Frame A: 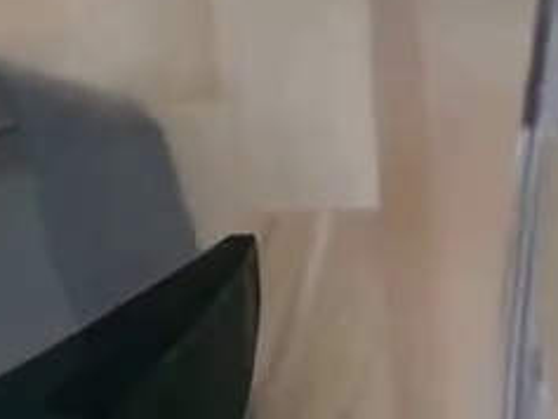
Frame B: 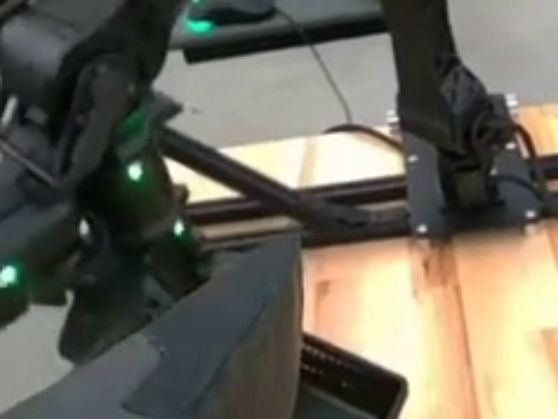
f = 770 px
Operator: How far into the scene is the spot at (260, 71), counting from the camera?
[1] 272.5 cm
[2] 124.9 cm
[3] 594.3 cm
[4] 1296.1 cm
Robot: [1]
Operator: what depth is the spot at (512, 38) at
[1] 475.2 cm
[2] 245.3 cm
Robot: [2]
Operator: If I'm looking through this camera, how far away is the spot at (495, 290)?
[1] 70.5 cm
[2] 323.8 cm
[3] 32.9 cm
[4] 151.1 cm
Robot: [1]
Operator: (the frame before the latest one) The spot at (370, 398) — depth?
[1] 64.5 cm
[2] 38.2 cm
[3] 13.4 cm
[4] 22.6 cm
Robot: [4]
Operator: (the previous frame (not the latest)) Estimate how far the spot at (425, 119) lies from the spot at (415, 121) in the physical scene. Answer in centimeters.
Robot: 0.3 cm.
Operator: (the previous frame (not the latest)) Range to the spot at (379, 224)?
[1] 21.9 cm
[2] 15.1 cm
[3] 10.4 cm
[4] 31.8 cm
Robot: [1]
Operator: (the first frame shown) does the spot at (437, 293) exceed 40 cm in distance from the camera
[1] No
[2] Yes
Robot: [1]
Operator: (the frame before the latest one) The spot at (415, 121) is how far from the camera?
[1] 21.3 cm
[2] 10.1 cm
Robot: [1]
